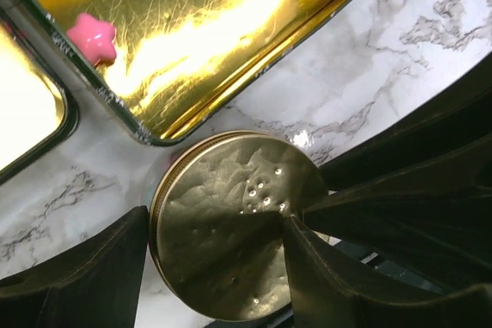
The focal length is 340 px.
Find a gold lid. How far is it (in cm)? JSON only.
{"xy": [224, 198], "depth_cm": 13.7}
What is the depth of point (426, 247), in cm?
12.1
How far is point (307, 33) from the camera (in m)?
0.16
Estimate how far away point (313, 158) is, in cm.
23.0
